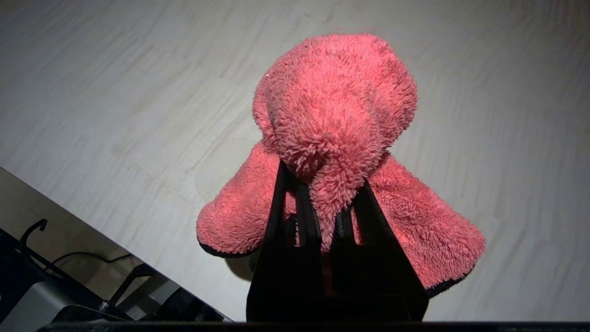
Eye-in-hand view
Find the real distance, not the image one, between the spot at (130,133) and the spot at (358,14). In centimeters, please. 30.4 centimeters
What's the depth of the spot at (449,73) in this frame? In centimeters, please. 33.9 centimeters
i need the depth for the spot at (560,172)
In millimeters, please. 298 millimeters
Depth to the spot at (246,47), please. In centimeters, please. 35.0 centimeters
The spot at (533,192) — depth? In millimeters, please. 291 millimeters
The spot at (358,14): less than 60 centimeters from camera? yes
